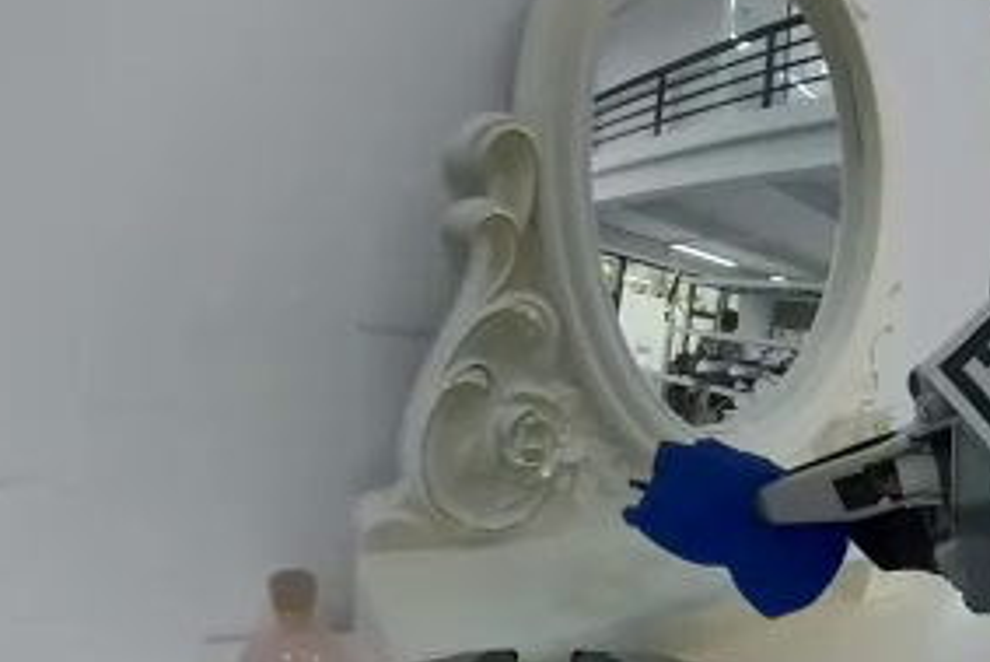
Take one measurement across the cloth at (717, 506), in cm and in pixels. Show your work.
Real size: about 13.2 cm
Edges: (655, 466), (832, 580)
Apparent size = sqrt((832 - 655)^2 + (580 - 466)^2) = 211 px
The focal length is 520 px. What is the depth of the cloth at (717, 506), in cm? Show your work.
Depth = focal length * real size / apparent size = 520 * 13.2 / 211 = 32.5 cm
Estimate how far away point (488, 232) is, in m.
0.372
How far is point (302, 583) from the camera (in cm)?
29.6
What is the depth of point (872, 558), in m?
0.295
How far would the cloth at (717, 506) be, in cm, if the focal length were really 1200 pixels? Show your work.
Depth = focal length * real size / apparent size = 1200 * 13.2 / 211 = 75.1 cm
